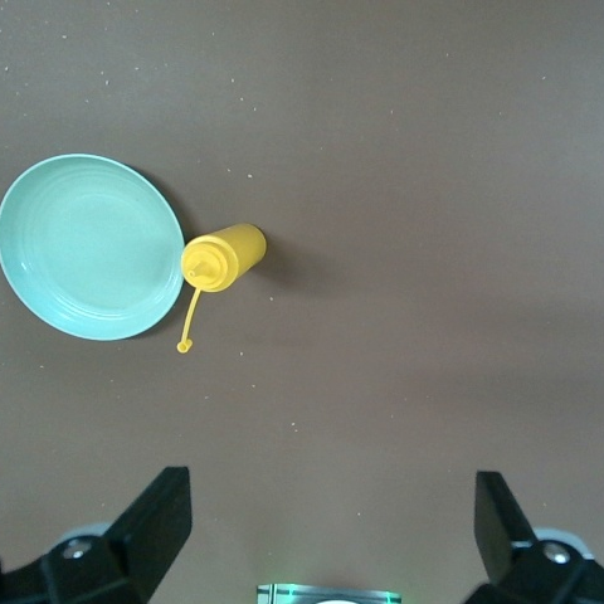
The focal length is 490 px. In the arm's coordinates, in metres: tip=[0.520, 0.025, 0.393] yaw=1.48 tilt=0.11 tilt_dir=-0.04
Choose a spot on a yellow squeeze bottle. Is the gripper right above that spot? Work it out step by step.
Yellow squeeze bottle: pixel (219, 257)
Where the gripper would land: (354, 279)
Gap right in the image ~ -0.105 m
Gap up in the image ~ 0.047 m
Image right, in the arm's axes = (cos(yaw), sin(yaw)) = (cos(1.48), sin(1.48)) = (0.091, 0.996)
Image up, in the arm's axes = (-sin(yaw), cos(yaw)) = (-0.996, 0.091)
Move = gap right * image right + gap up * image up = -0.105 * (0.091, 0.996) + 0.047 * (-0.996, 0.091) = (-0.056, -0.100) m
Target = tip + move = (0.520, 0.025) + (-0.056, -0.100) = (0.464, -0.075) m
Length of the move = sqrt((-0.056)**2 + (-0.100)**2) = 0.115 m
Lined up (within 0.02 m)? 0.115 >= 0.02, so no
